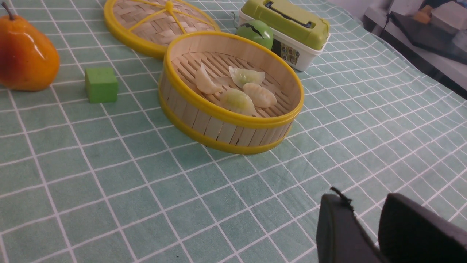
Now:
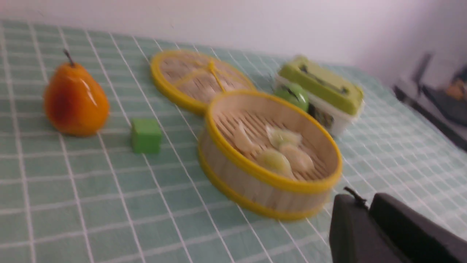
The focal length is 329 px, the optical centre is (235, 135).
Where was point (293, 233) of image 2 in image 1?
[256, 164]
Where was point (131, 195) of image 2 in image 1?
[90, 144]
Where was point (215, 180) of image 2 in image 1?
[177, 123]
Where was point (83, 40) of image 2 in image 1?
out of view
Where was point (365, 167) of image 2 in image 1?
[329, 99]
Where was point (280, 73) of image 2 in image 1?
[243, 10]
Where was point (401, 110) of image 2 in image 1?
[367, 39]
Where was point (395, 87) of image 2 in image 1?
[364, 17]
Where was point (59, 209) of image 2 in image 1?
[17, 164]
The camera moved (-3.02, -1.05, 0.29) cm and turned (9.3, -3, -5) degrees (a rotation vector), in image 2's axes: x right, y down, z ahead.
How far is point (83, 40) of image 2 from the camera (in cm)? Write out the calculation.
In image 1: out of view, so can't triangulate
Depth by eye ≈ 64.9 cm
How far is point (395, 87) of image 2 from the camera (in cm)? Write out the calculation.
In image 1: (364, 17)
Lens distortion: small
Without the rotation = (364, 17) rotated by (-9.3, 3, 5) degrees = (386, 84)
Shift in x = 386 - 395 = -9 px, too small to triangulate
Depth by eye ≈ 120.3 cm
